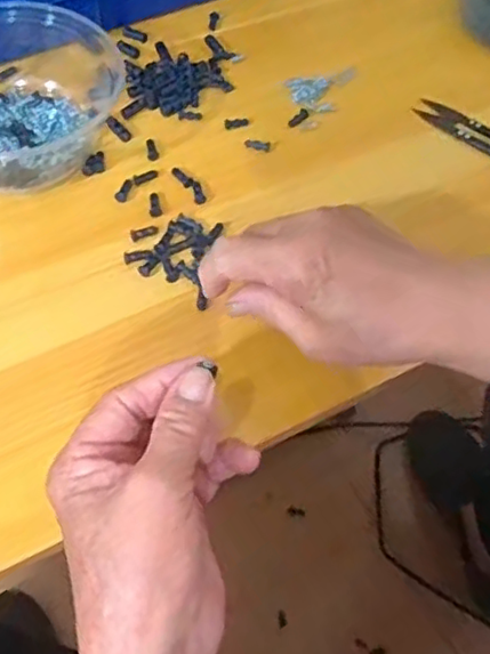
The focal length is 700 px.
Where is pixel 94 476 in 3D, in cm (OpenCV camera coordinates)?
(-5.7, 5.6, 26.7)

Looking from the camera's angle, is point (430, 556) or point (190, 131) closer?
point (190, 131)

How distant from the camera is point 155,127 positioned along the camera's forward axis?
1.490ft

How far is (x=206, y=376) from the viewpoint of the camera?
11.21 inches

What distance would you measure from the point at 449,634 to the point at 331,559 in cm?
13.6

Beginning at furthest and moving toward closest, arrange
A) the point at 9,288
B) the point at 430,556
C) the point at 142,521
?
the point at 430,556 > the point at 9,288 > the point at 142,521

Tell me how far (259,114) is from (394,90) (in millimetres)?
106

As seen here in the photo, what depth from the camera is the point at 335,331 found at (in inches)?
12.41

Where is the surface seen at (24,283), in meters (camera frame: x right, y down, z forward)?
(-0.127, -0.025, 0.391)

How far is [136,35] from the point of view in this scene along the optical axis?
0.500m

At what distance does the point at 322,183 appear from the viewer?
45.3 cm

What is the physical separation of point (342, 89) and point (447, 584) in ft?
1.870

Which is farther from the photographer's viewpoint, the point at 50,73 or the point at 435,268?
the point at 50,73

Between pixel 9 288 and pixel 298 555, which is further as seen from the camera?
pixel 298 555

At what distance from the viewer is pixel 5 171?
1.347 feet

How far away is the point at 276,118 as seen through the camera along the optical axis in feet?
1.548

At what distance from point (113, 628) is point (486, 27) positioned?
48.3 centimetres

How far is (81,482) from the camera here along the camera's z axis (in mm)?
267

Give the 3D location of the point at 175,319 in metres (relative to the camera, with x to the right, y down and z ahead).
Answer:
(-0.039, -0.005, 0.387)

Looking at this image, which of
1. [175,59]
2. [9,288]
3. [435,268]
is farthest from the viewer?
[175,59]

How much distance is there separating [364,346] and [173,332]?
4.60 inches

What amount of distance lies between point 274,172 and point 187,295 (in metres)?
0.115

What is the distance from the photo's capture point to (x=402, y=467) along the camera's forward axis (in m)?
0.881
